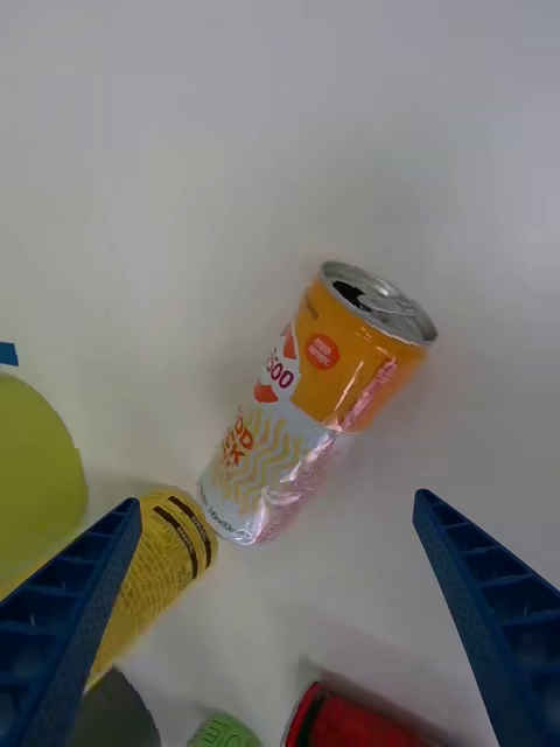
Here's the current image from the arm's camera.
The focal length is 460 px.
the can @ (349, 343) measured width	4.5 centimeters
